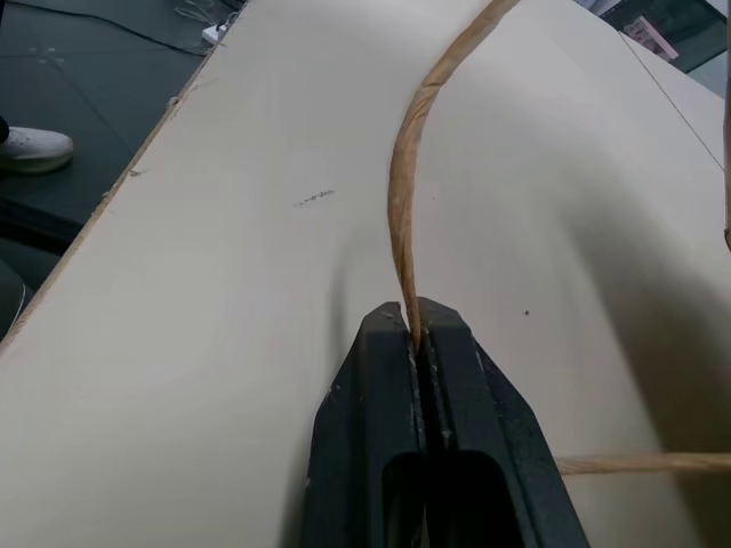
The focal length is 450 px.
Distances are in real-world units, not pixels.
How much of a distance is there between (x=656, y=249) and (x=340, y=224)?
0.172 meters

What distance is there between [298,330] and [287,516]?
0.038m

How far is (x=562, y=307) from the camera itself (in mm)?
153

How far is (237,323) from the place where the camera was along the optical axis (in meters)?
0.097

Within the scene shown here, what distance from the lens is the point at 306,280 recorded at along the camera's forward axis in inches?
4.40

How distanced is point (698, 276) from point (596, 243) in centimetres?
7.2

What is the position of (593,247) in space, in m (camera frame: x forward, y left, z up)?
(0.187, -0.099, 0.011)

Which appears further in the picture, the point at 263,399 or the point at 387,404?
the point at 263,399

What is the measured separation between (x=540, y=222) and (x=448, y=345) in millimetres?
124

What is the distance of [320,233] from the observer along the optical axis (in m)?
0.122

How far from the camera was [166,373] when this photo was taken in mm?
86

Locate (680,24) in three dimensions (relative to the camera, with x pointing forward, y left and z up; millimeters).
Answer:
(941, -686, 531)

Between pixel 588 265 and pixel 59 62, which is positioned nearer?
pixel 588 265

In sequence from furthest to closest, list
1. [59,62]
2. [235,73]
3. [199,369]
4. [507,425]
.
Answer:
[59,62]
[235,73]
[199,369]
[507,425]

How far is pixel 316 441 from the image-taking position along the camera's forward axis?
65mm

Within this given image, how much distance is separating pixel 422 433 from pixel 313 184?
0.087 m

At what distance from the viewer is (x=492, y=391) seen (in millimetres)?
69

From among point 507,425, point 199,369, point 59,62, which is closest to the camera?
point 507,425

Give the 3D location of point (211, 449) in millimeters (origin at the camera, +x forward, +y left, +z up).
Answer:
(81, 27, -32)

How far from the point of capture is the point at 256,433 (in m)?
0.085

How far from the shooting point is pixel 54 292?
0.085 metres

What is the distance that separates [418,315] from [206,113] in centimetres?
9.0
